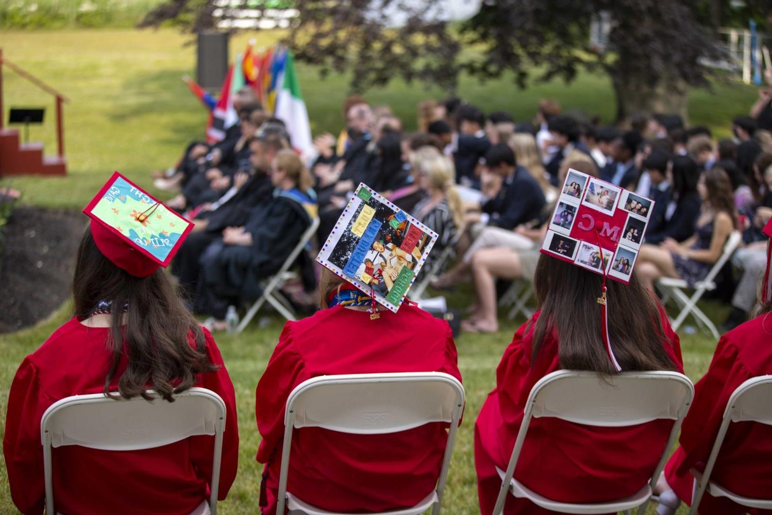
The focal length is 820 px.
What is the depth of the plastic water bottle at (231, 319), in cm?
732.0
